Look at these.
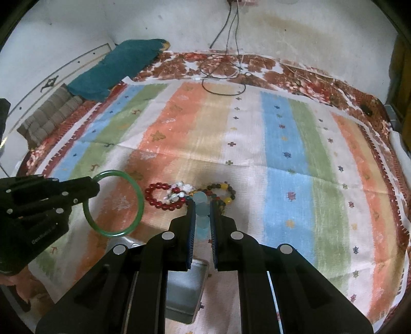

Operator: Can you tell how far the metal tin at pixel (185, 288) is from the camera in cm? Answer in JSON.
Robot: {"result_cm": 19.0}
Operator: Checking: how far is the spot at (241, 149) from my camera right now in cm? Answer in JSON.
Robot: {"result_cm": 36.1}
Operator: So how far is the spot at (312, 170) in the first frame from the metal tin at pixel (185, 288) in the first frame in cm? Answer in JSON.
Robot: {"result_cm": 36.7}
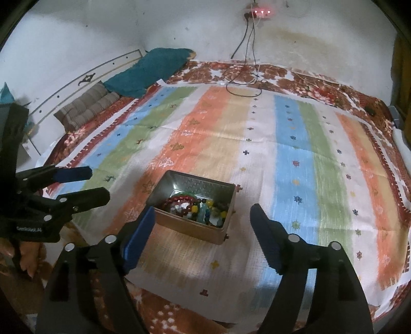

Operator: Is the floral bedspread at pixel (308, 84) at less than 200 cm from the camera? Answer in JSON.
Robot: {"result": true}
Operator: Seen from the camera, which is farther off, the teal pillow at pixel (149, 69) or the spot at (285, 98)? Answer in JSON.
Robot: {"result": "teal pillow at pixel (149, 69)"}
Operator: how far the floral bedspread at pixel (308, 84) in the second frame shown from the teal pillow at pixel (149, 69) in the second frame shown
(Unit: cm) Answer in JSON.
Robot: {"result_cm": 97.5}
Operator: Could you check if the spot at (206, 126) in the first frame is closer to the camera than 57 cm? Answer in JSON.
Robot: {"result": true}
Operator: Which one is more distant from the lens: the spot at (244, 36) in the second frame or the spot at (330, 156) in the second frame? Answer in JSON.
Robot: {"result": "spot at (244, 36) in the second frame"}
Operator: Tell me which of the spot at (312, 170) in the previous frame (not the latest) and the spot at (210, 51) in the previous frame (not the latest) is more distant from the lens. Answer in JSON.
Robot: {"result": "spot at (210, 51) in the previous frame (not the latest)"}
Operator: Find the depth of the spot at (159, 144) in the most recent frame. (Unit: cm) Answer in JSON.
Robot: {"result_cm": 45.4}
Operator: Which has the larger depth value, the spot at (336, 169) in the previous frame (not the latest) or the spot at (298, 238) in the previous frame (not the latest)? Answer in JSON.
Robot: {"result": "spot at (336, 169) in the previous frame (not the latest)"}
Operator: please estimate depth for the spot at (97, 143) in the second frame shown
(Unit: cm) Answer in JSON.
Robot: {"result_cm": 49.9}
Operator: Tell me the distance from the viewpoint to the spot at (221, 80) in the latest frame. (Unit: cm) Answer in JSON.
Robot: {"result_cm": 77.8}
